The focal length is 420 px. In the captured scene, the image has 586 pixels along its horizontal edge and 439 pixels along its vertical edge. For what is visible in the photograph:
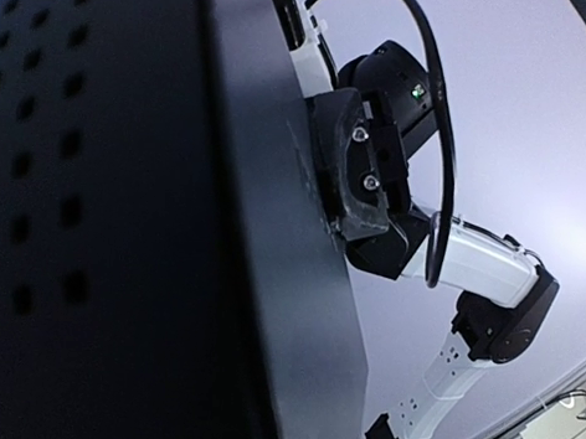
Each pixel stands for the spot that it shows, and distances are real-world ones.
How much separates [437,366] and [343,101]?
1.449ft

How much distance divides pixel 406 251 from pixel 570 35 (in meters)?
0.785

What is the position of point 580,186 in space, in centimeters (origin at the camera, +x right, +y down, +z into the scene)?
(59.8, -7.4, 74.2)

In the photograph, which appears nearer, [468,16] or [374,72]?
[374,72]

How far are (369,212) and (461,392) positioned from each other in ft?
1.432

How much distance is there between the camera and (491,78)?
746 millimetres

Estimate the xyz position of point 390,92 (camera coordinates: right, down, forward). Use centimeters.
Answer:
(6.2, -8.2, 25.8)

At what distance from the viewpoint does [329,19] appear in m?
0.763

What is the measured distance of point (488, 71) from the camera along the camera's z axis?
745 mm

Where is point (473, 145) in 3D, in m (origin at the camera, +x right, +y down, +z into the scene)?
(0.347, -0.145, 0.759)

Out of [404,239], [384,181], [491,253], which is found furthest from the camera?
[491,253]

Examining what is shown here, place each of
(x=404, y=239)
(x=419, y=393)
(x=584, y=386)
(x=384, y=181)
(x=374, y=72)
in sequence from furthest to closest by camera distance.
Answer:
1. (x=584, y=386)
2. (x=419, y=393)
3. (x=404, y=239)
4. (x=374, y=72)
5. (x=384, y=181)

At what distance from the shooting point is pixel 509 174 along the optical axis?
0.756 meters

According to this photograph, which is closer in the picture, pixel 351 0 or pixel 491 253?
pixel 491 253

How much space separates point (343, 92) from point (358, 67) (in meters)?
0.111

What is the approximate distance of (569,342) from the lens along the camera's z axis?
0.756 metres

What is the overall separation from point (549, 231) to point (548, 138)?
0.626 feet

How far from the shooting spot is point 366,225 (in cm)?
16.0

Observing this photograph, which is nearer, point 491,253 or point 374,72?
point 374,72

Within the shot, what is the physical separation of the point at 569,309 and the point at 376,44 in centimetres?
67.9

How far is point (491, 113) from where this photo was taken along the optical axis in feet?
2.465

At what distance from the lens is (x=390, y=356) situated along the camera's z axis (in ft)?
2.603

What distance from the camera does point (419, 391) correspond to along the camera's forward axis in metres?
0.518
